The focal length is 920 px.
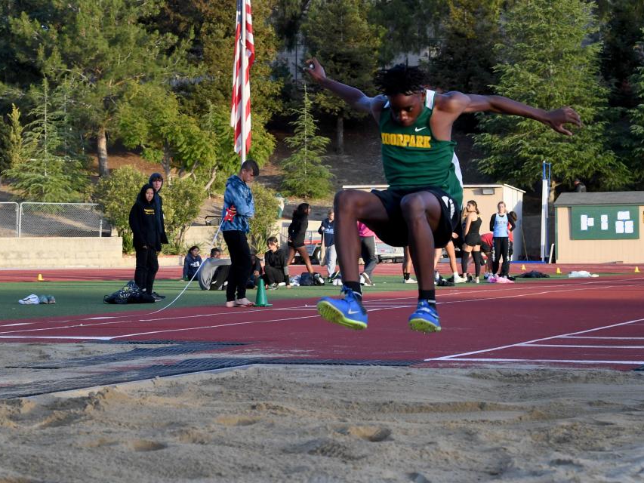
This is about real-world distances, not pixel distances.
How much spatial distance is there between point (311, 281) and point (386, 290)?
8.46 ft

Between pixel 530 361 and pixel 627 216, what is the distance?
3273 centimetres

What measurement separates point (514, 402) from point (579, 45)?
169ft

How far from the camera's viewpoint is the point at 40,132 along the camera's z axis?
45826 mm

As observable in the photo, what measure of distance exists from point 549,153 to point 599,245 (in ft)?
47.7

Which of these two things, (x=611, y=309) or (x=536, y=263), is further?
(x=536, y=263)

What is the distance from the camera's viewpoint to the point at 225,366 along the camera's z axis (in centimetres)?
618

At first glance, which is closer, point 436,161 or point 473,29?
point 436,161

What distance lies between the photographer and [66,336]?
8.92 metres

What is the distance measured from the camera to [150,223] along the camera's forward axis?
14.0 metres

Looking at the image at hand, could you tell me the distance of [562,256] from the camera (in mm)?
37731

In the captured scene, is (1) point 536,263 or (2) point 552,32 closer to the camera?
(1) point 536,263

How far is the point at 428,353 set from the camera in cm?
724

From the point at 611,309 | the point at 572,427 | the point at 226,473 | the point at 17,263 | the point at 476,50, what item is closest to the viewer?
the point at 226,473

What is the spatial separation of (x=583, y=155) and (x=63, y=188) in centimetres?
2763

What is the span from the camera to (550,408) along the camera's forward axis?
4.41 m

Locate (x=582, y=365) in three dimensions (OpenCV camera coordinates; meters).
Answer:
(1.81, 0.86, 6.35)

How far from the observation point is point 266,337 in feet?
28.4

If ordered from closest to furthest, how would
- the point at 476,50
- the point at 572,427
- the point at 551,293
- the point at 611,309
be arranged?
1. the point at 572,427
2. the point at 611,309
3. the point at 551,293
4. the point at 476,50

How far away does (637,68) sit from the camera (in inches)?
1998

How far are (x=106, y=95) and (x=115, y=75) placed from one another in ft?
3.83

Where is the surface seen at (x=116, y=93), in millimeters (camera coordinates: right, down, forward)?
(-11149, -8055, 49705)

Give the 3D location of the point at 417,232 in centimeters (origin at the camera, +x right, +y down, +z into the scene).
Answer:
(56, -6, 539)
